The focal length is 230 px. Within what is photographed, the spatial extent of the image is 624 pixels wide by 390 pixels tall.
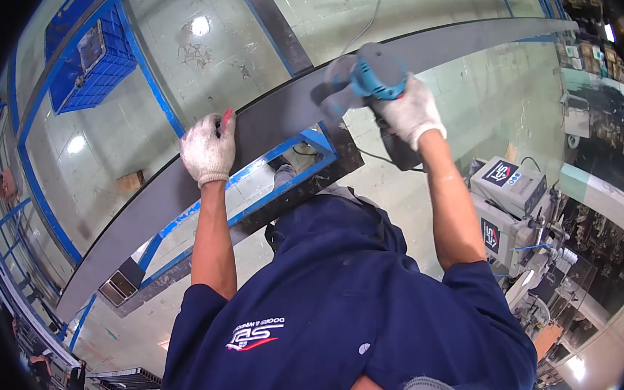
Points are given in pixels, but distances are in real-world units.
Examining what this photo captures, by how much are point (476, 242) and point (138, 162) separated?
1.565 metres

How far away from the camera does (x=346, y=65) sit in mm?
392

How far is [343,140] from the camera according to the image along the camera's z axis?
529mm

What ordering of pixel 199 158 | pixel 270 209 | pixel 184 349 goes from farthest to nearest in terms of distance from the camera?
pixel 270 209, pixel 199 158, pixel 184 349

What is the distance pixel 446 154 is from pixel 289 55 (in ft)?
1.255

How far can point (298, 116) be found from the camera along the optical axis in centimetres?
43.7

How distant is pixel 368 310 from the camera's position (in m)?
0.194

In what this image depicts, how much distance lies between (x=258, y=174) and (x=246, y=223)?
2.687 ft

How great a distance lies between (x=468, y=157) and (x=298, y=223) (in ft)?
6.246

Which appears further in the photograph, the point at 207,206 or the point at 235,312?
the point at 207,206

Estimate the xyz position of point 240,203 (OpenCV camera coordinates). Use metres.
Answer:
(-0.435, 0.053, 1.324)

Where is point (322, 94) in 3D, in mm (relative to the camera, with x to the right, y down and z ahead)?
(19, -205, 425)

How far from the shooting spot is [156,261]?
1.300 metres

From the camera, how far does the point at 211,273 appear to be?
1.097 ft

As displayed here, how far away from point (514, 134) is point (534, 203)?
147.0 cm

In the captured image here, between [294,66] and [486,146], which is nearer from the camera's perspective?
[294,66]

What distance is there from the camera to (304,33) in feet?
3.508

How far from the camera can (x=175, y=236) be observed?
1308mm

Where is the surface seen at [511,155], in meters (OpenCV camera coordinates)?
(2.269, -0.467, 1.788)

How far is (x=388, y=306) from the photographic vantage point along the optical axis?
0.645ft

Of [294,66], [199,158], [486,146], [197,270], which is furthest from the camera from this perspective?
[486,146]

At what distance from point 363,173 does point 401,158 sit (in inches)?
41.47
